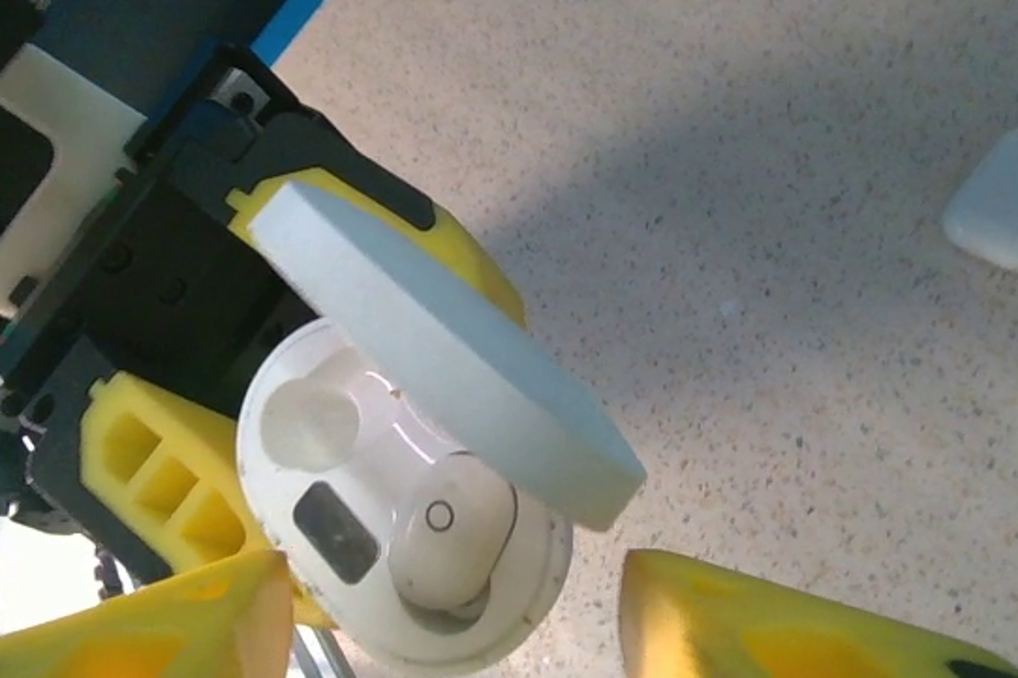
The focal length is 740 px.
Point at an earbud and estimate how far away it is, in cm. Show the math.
Position in the image: (451, 534)
Edge pixels: (400, 510), (499, 556)
Size in pixels = sqrt((499 - 400)^2 + (556 - 510)^2) = 109 px
Real size ≈ 1.5 cm
Depth = focal length * real size / size in pixels = 740 * 1.5 / 109 = 10.2 cm
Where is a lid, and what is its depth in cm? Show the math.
Position in the image: (442, 344)
Edge pixels: (270, 202), (629, 501)
Size in pixels = sqrt((629 - 270)^2 + (501 - 202)^2) = 467 px
Real size ≈ 5.6 cm
Depth = focal length * real size / size in pixels = 740 * 5.6 / 467 = 8.9 cm
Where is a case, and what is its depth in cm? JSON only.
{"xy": [310, 506], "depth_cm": 10.8}
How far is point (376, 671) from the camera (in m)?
0.401
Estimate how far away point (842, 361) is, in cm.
32.5
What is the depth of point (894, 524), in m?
0.295
